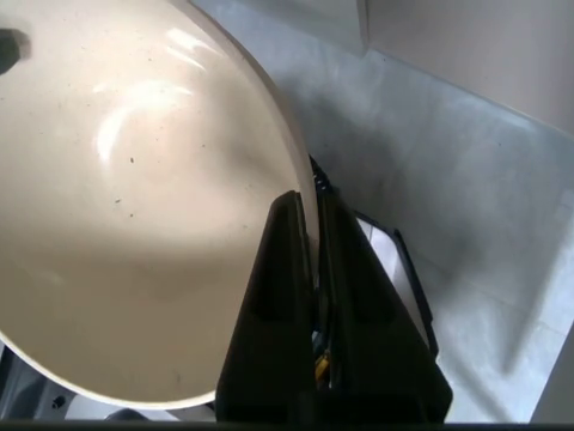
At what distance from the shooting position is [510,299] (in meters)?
0.63

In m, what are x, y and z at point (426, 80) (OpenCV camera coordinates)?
(0.223, -0.216, 0.629)

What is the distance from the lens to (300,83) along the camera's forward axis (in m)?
0.68

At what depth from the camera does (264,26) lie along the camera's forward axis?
2.210 feet

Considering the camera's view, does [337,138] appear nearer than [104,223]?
No

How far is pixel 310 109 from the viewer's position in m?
0.68

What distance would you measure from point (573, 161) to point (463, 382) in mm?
403

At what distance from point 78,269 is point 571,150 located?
0.68 metres

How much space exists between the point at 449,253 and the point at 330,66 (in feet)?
1.21

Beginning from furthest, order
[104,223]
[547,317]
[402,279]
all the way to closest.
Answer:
1. [547,317]
2. [402,279]
3. [104,223]

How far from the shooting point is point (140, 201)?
7.36 inches

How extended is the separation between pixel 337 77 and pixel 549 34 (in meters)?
0.30

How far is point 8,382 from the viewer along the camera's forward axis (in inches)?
12.56

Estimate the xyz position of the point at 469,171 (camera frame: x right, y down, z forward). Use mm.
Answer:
(292, -70, 628)

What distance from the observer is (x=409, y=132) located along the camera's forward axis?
2.110 feet

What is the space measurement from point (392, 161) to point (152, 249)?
539 millimetres

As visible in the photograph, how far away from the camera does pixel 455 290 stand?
0.66 meters

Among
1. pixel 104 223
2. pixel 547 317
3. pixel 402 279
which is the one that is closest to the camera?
pixel 104 223

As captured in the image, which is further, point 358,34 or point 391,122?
point 391,122

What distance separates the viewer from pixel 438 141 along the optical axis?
634 mm

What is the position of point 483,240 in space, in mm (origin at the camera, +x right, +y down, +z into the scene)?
(318, 40, 635)

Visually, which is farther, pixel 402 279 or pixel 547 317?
pixel 547 317

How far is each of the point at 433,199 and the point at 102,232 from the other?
0.57 meters
